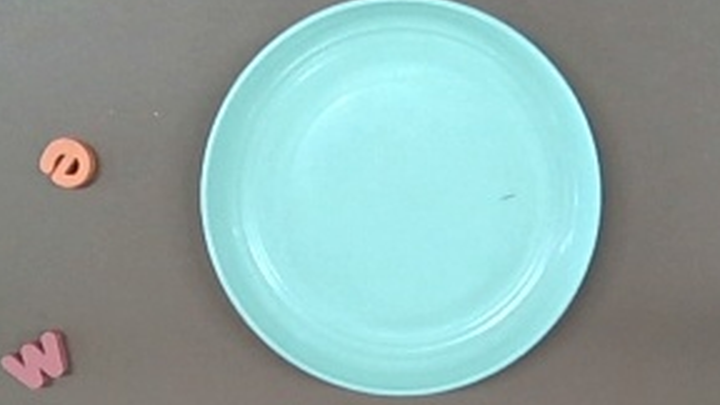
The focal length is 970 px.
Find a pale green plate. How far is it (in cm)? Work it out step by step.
Pixel: (401, 196)
Edge pixels: (201, 196), (601, 196)
Size in pixels = 601 − 201 = 400 px
True size ≈ 19.9 cm
Depth = focal length × true size ÷ size in pixels = 970 × 19.9 ÷ 400 = 48.3 cm
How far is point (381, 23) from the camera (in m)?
0.47
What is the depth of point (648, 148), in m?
0.49
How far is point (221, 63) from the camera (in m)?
0.49
